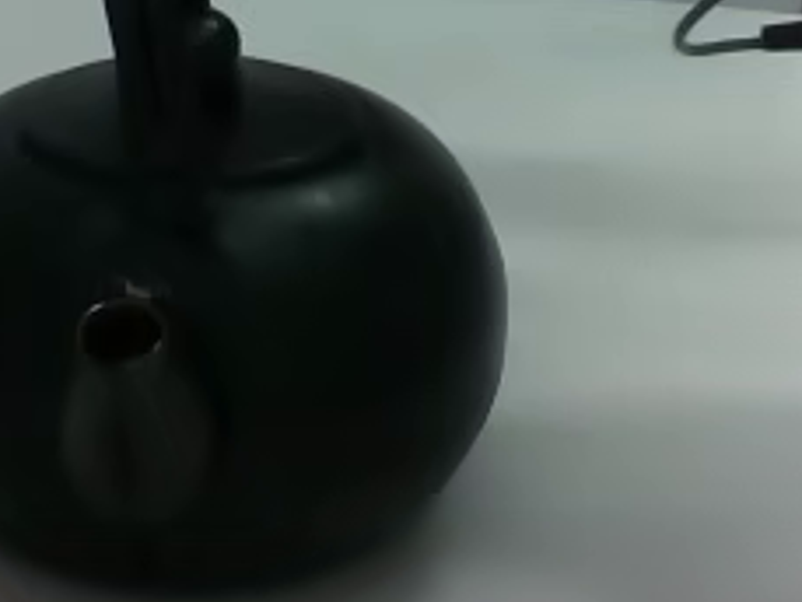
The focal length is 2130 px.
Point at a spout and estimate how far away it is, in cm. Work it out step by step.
Pixel: (134, 425)
Edges: (138, 299), (138, 523)
Size in the image = 523 - 299 = 224 px
Physical size ≈ 4.3 cm
Depth = focal length × physical size / size in the image = 2130 × 4.3 / 224 = 40.9 cm
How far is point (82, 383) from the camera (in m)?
0.386
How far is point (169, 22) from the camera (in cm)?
40.9
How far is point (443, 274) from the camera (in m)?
0.417
